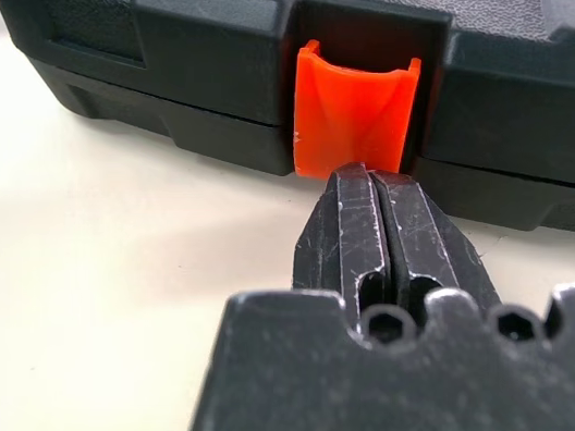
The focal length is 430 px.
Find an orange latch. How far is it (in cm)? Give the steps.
Position in the image: (356, 107)
Opposite edges: (294, 105), (409, 125)
Size in the image = √((409 - 294)² + (125 - 105)²) = 117 px
True size ≈ 2.7 cm
Distance = focal length · true size / size in the image = 430 · 2.7 / 117 = 9.9 cm
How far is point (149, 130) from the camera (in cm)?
15.2
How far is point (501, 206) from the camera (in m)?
0.11
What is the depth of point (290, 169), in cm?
12.9
